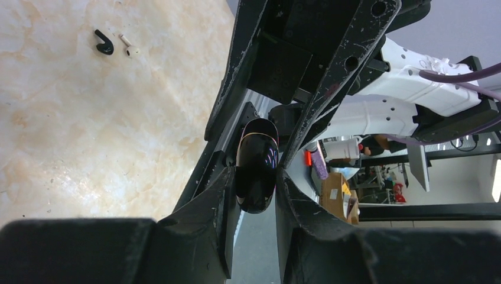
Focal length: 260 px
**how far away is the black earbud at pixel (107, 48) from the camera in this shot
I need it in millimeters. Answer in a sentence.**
I'd estimate 312 millimetres.

